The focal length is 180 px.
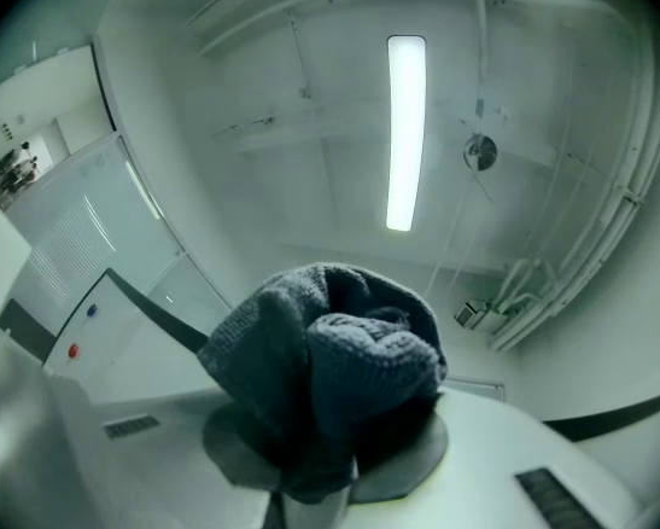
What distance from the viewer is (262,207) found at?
2.58 meters

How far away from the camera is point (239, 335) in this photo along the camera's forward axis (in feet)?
0.20

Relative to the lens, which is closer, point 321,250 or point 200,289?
point 200,289

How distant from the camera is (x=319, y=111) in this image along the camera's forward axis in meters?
1.50

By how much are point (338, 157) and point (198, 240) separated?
1.77m

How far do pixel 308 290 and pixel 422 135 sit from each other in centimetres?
114.7

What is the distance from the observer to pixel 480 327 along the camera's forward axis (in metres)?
1.80

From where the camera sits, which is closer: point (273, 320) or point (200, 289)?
point (273, 320)

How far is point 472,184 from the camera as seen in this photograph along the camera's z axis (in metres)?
1.48

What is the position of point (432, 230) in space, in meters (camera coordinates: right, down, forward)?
(1.218, -0.422, 2.005)

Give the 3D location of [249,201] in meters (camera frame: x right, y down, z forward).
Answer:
(-1.103, -0.883, 2.327)

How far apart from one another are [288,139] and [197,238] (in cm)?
145.3

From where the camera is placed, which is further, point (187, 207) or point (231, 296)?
point (231, 296)

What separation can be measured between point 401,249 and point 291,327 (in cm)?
249.0

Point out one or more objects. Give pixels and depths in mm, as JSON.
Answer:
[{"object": "cloth", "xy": [328, 356], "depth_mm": 61}]

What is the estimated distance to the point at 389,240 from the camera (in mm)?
2336

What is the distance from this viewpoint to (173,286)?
151.9cm

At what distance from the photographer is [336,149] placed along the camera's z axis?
1.78 meters
